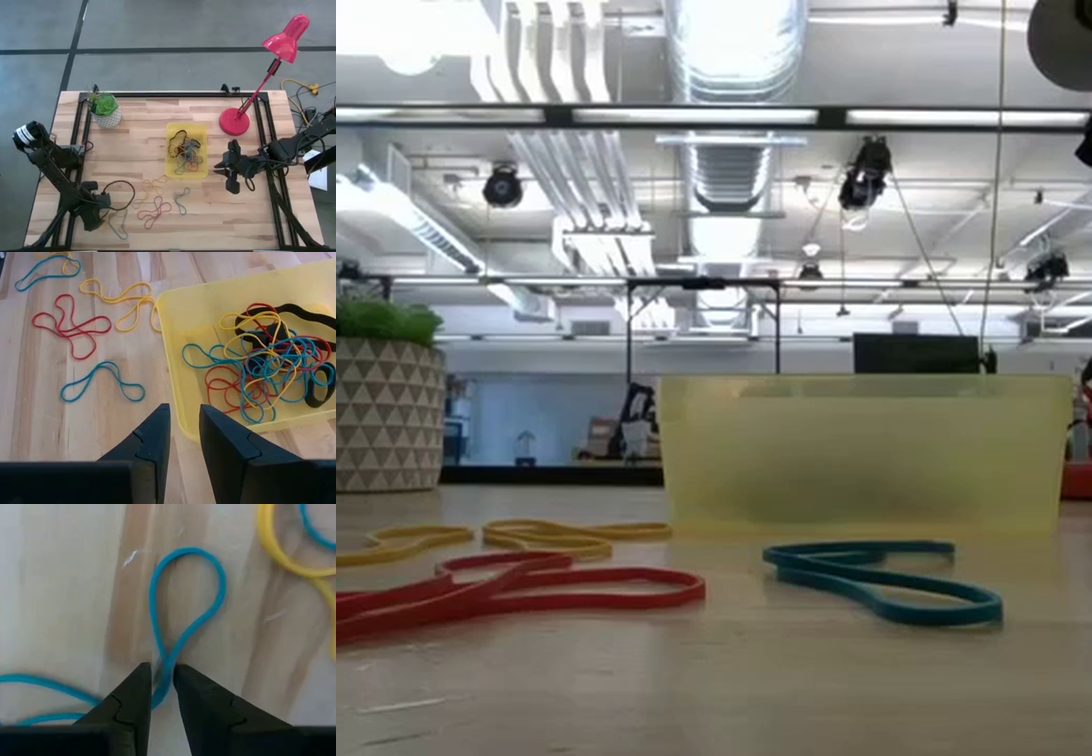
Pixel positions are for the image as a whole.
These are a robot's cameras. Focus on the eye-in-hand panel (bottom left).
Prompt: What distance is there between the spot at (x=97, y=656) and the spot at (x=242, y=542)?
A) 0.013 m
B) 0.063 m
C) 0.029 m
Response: B) 0.063 m

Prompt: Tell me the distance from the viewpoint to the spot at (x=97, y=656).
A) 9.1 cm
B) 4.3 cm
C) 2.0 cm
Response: A) 9.1 cm

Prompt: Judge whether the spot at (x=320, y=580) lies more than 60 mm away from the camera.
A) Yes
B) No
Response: A) Yes

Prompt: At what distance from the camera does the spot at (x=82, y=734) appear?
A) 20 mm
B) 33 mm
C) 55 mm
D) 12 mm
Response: B) 33 mm

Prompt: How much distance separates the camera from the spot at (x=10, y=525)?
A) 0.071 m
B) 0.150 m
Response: A) 0.071 m

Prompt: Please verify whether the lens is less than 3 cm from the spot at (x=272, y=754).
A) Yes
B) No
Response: B) No

